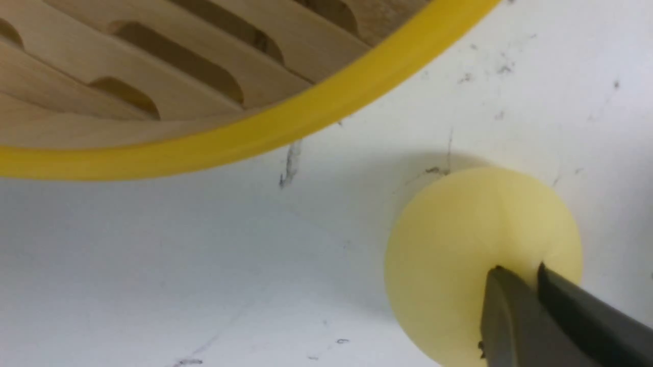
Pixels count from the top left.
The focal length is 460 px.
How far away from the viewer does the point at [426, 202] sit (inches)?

4.9 inches

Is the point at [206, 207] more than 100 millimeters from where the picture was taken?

yep

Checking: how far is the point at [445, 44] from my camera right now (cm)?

7.0 centimeters

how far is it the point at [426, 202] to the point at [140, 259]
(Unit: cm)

10.2 centimeters

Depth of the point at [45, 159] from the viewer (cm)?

8.1 centimeters

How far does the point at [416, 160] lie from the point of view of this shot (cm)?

13.9 centimeters

